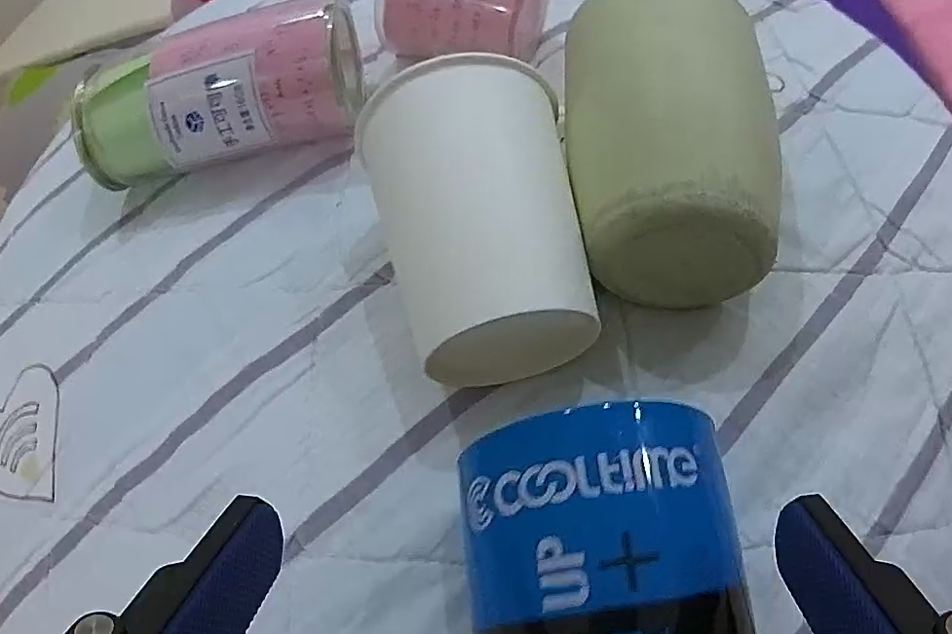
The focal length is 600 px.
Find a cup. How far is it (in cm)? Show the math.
Location: (459, 142)
Endpoints: (386, 241), (570, 195)
Span in the image = √((570 - 386)² + (241 - 195)²) = 190 px
True span ≈ 5.5 cm
Depth = focal length · true span / span in the image = 600 · 5.5 / 190 = 17.4 cm
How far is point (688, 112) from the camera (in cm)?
16.2
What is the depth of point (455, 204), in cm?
16.2
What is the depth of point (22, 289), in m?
0.226
